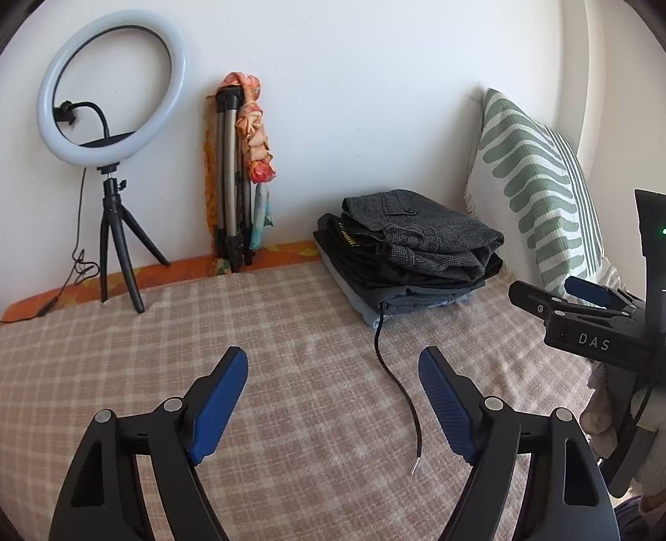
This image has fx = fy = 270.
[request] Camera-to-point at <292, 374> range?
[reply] approx. 28.5 centimeters
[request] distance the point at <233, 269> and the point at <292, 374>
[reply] approx. 21.1 centimeters
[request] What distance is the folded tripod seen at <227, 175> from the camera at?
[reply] approx. 35.0 centimeters
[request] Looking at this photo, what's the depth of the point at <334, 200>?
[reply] approx. 52.4 centimeters
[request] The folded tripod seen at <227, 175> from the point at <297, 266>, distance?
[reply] approx. 19.6 centimeters
